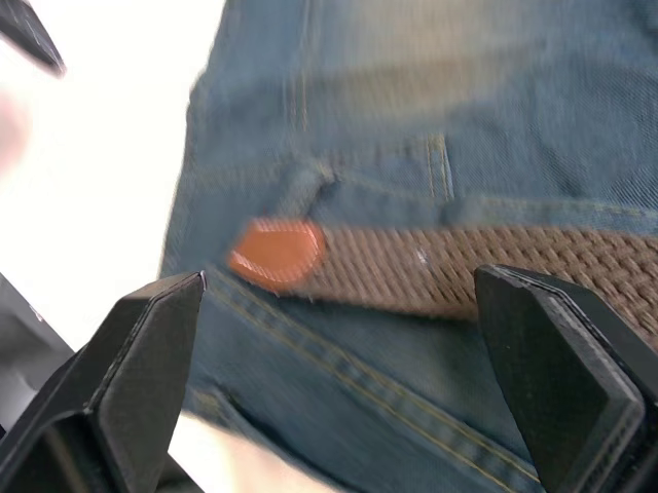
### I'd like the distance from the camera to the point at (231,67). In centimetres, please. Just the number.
27.7

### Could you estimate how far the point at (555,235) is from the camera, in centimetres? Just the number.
11.9

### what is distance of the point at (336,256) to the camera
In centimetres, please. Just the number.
15.9

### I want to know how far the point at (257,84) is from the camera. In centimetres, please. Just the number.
25.9

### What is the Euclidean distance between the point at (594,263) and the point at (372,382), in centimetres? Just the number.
7.9

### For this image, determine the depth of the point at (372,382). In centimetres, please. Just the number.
14.1

